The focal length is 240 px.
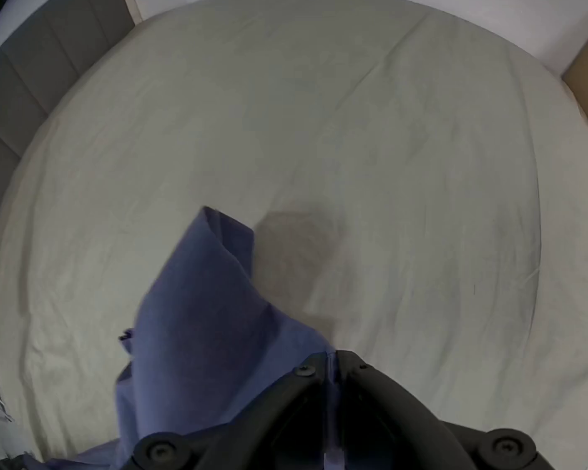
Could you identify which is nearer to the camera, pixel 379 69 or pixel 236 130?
pixel 236 130

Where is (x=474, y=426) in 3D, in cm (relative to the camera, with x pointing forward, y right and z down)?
(9.2, 11.8, 13.2)

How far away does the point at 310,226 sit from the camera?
0.512 ft

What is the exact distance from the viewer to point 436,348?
0.389 ft

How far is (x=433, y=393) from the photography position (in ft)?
0.354

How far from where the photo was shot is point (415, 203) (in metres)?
0.155

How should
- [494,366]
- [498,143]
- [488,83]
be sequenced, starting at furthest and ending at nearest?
[488,83], [498,143], [494,366]

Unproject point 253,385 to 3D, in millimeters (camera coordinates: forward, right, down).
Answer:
(126, -29, 91)

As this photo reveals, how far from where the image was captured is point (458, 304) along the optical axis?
126 millimetres

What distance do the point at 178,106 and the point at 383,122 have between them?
8.39 inches

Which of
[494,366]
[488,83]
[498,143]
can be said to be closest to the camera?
[494,366]

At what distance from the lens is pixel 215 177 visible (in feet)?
0.585

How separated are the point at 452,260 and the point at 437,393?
9.1cm

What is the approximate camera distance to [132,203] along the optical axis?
7.14 inches

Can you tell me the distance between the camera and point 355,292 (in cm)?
13.8

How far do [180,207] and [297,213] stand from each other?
0.301 ft

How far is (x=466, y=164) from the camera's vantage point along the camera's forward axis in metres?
0.164

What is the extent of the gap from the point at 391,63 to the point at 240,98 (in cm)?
18.3

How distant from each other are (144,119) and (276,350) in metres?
0.277

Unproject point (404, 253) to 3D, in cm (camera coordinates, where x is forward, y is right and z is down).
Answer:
(14.3, 7.2, 1.2)

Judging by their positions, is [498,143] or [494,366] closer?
[494,366]
